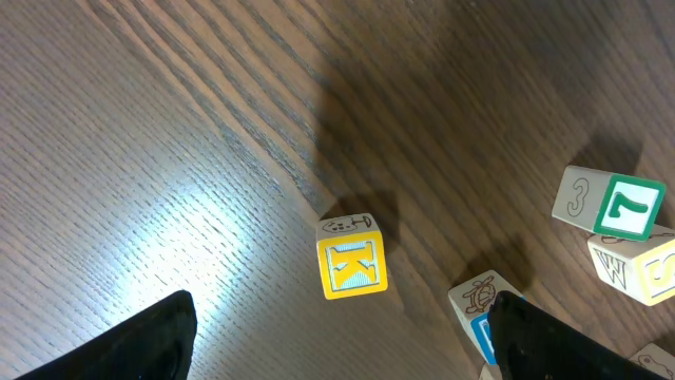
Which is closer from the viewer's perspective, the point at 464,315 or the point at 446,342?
the point at 464,315

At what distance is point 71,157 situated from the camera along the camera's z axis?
0.166 meters

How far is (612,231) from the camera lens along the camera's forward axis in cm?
16.2

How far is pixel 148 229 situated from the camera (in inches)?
6.94

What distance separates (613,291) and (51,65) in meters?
0.324

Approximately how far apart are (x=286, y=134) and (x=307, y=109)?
0.054 feet

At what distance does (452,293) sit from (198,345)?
146mm

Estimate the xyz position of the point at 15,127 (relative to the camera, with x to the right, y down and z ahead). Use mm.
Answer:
(-155, -30, 162)

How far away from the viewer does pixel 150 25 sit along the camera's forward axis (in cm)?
15.6

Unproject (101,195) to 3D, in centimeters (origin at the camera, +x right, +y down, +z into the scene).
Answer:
(-12.0, 0.3, 17.1)

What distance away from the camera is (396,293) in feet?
0.635

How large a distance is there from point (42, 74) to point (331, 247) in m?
0.156

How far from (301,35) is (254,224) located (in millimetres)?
96

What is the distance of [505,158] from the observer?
0.596ft

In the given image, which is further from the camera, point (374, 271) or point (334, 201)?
point (334, 201)

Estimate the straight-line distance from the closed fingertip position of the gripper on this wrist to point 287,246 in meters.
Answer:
0.092

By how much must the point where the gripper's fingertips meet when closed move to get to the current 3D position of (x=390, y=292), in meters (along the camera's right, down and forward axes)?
(0.030, 0.024, 0.098)

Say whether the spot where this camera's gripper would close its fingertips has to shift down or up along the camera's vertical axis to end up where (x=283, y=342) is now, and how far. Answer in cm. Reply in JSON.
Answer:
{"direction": "down", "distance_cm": 5.3}

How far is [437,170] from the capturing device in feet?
0.592

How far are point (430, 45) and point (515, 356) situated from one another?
14.0 cm

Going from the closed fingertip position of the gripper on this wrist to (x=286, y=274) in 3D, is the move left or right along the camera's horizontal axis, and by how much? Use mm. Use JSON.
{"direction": "left", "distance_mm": 28}

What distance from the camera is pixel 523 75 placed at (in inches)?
6.83

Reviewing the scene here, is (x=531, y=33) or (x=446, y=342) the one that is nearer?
(x=531, y=33)

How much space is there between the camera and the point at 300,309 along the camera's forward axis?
192mm

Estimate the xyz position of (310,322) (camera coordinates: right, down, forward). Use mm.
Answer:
(-17, 75, 194)
